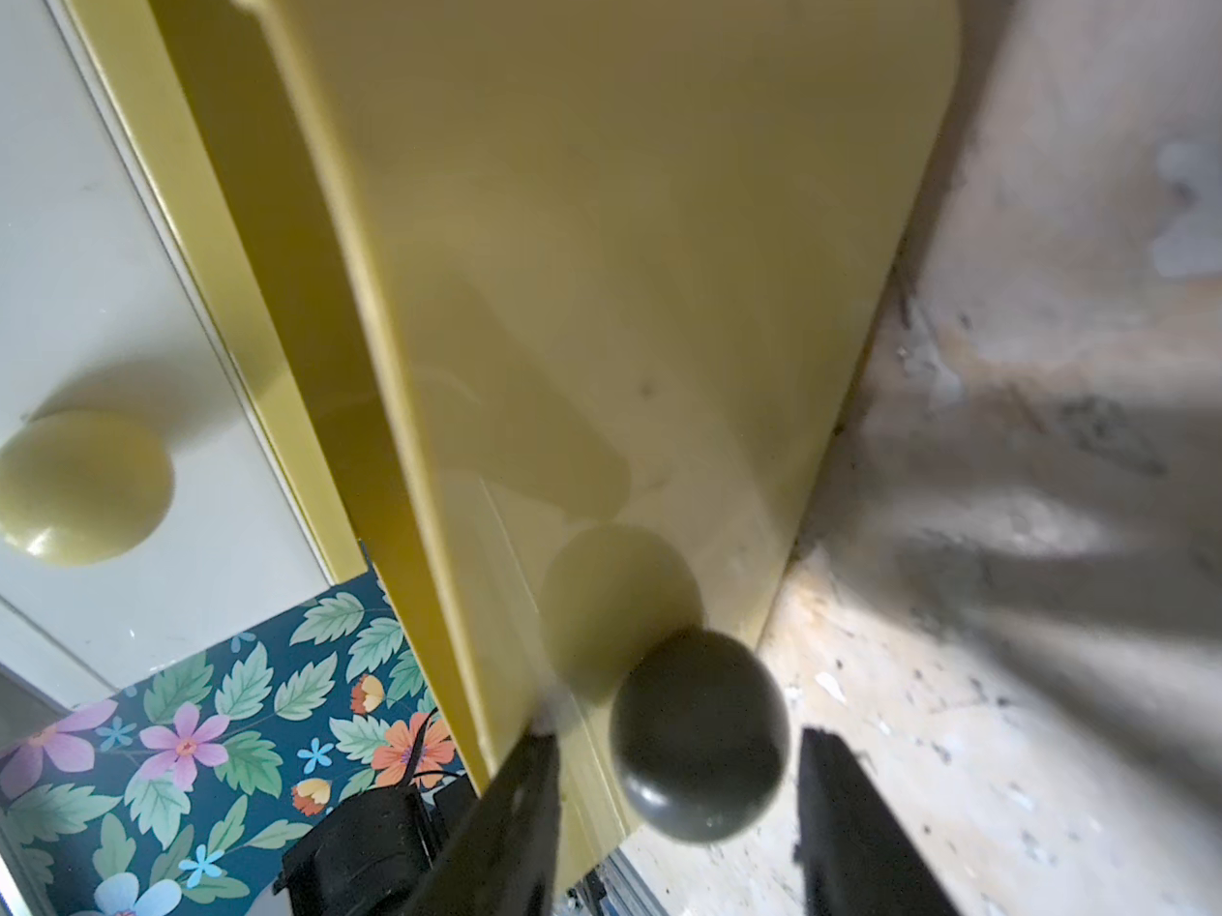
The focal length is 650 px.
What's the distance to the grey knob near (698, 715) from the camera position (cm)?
about 9cm

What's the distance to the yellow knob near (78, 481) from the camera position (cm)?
about 12cm

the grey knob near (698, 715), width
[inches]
about 1in

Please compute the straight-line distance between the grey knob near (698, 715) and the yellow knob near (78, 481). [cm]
about 12cm

